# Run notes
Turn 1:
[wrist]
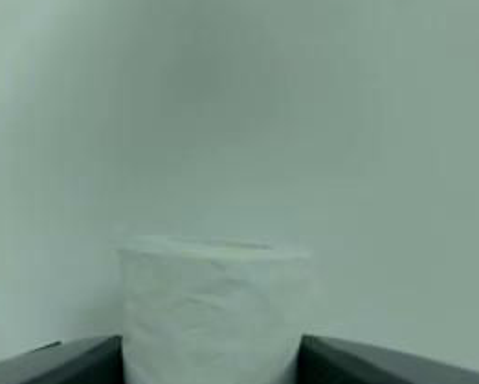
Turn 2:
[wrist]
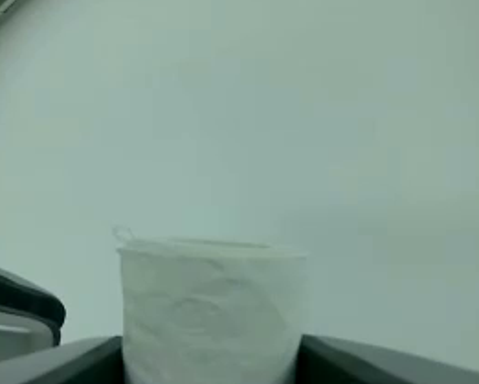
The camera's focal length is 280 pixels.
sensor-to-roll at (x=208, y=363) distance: 6 cm
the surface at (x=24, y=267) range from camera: 50 cm
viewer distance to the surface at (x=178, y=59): 46 cm
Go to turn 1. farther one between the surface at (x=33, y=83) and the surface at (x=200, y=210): the surface at (x=33, y=83)
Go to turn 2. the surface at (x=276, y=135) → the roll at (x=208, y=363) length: 33 cm
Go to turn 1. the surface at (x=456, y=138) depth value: 13 cm
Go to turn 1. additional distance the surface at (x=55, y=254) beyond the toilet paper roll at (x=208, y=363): 11 cm
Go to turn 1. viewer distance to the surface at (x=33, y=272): 17 cm
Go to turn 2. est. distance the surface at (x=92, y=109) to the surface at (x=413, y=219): 59 cm
